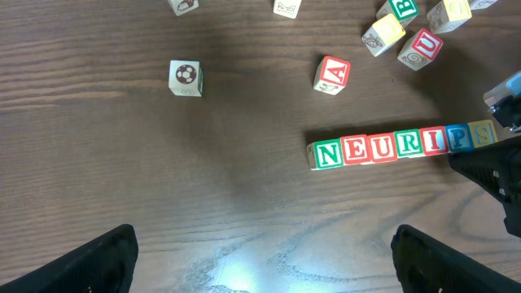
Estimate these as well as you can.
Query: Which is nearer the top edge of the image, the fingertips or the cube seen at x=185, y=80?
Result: The cube seen at x=185, y=80.
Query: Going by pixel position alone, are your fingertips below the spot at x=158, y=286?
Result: No.
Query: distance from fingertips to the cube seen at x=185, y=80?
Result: 22.0 centimetres.
